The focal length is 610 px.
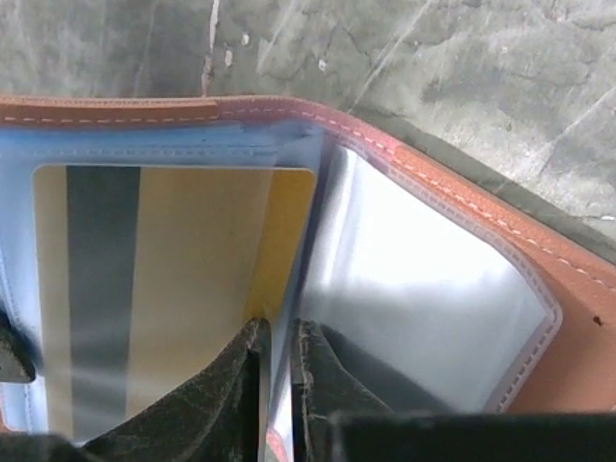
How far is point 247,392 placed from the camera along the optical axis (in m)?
0.106

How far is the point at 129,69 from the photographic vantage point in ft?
0.669

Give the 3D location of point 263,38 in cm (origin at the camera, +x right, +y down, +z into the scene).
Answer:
(-1.1, -4.6, 14.9)

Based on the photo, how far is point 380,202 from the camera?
124 mm

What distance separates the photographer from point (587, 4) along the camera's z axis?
9.1 centimetres

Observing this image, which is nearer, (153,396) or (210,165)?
(210,165)

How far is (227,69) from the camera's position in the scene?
0.162m

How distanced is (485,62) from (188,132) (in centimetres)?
5.5

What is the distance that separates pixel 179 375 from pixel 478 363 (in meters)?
0.073

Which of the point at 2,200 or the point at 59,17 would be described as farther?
the point at 59,17

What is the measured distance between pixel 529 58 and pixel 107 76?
16.3 cm

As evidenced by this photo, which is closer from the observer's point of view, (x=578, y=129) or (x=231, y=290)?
(x=578, y=129)

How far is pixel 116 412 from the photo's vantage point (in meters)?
0.148

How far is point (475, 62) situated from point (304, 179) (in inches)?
1.62

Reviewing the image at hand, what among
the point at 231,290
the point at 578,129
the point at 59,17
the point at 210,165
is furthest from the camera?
the point at 59,17

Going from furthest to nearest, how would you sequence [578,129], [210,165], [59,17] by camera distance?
[59,17]
[210,165]
[578,129]

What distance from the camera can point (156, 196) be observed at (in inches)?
4.59

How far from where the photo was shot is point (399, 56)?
11.9 centimetres

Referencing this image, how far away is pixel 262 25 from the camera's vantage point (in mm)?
148

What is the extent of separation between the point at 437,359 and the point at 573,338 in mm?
28

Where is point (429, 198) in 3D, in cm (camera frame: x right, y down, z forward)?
(2.3, -0.6, 11.6)

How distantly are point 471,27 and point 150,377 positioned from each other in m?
0.103

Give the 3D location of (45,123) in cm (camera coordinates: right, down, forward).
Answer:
(-4.6, -1.9, 10.6)
